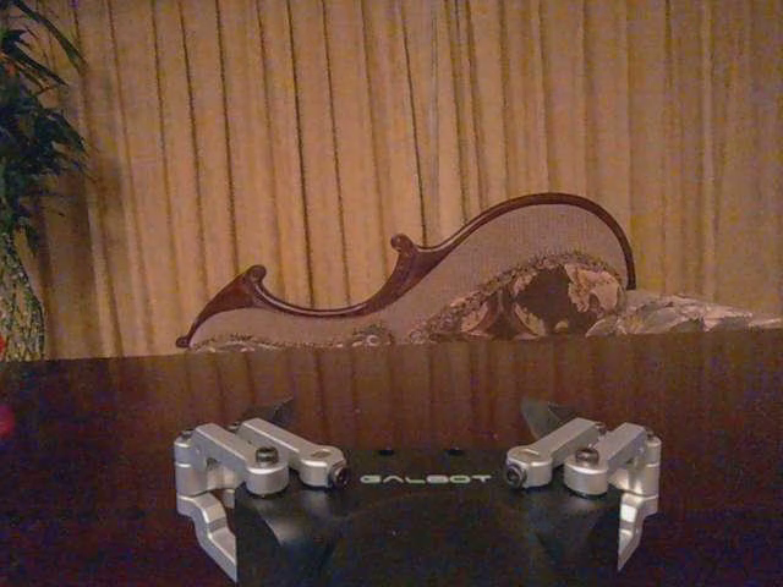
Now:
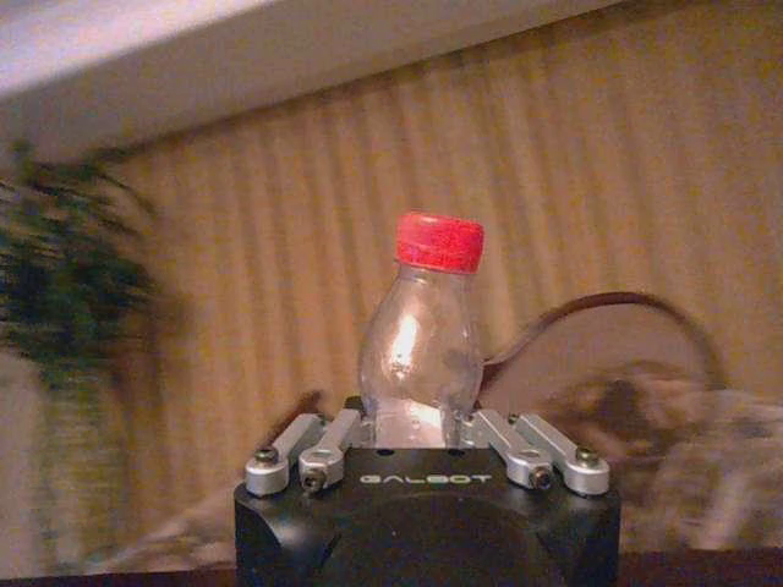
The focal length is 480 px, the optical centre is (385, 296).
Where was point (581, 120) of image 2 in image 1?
[548, 23]
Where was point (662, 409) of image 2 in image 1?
[586, 294]
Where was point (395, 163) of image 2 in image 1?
[356, 44]
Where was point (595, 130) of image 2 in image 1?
[559, 36]
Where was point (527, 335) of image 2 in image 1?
[469, 228]
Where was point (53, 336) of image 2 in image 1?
out of view
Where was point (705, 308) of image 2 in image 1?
[631, 225]
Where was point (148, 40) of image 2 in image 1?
out of view
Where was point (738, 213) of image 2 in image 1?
[675, 138]
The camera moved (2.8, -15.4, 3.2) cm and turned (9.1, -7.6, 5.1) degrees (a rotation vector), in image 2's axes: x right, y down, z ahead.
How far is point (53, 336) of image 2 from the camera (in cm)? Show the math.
Match in image 1: out of view, so can't triangulate
Depth ~ 189.1 cm
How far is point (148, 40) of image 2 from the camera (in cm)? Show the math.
Match in image 1: out of view, so can't triangulate
Depth ~ 175.5 cm
